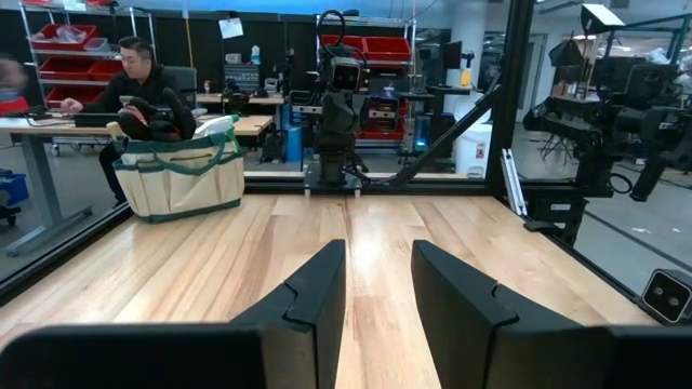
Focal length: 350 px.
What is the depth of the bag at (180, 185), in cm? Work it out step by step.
Real size ≈ 13.4 cm
Endpoints: (176, 142), (183, 217)
Size in the image = sqrt((183 - 176)^2 + (217 - 142)^2) = 75 px
Depth = focal length * real size / size in the image = 350 * 13.4 / 75 = 62.5 cm
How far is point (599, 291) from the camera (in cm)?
43.7
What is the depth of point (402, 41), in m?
4.70
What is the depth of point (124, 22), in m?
4.46
